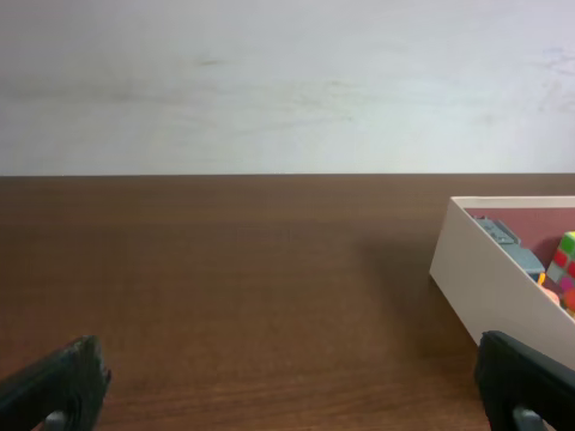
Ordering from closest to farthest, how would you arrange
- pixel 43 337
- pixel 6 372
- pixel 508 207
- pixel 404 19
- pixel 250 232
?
1. pixel 6 372
2. pixel 43 337
3. pixel 508 207
4. pixel 250 232
5. pixel 404 19

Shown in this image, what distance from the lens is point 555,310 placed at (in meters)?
0.244

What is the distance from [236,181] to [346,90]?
0.723 ft

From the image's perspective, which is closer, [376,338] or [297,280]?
[376,338]

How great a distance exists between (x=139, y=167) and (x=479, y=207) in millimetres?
492

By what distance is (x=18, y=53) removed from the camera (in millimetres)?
527

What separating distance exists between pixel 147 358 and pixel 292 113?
418mm

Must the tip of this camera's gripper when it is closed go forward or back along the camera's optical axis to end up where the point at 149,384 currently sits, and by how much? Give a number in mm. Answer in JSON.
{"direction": "forward", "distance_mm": 193}

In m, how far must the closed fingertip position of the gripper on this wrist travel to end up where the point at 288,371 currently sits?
0.225

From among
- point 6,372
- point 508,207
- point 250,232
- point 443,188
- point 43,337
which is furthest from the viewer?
point 443,188

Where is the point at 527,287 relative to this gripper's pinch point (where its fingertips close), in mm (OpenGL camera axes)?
(168, -17, -173)

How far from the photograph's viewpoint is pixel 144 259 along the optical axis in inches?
16.74

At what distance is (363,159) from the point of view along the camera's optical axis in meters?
0.652

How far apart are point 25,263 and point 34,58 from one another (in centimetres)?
30.0

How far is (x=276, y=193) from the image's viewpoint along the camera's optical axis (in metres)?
0.580

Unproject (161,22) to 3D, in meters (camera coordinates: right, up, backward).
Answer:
(-0.170, 0.261, -0.526)

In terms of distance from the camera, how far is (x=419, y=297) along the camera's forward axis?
1.262ft

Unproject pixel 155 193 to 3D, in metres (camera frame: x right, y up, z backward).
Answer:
(-0.192, 0.032, -0.570)

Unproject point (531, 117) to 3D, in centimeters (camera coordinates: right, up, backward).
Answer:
(41.2, 16.5, -64.3)

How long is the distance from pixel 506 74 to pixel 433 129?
13.6 centimetres

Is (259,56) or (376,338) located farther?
(259,56)

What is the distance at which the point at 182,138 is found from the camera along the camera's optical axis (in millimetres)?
605

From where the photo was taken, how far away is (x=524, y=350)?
8.0 cm

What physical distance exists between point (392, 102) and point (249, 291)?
394 millimetres

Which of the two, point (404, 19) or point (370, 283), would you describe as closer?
point (370, 283)

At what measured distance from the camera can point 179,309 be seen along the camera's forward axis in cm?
35.9

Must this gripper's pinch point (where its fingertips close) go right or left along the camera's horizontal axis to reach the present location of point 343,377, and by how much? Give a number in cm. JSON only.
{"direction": "right", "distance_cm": 4.2}
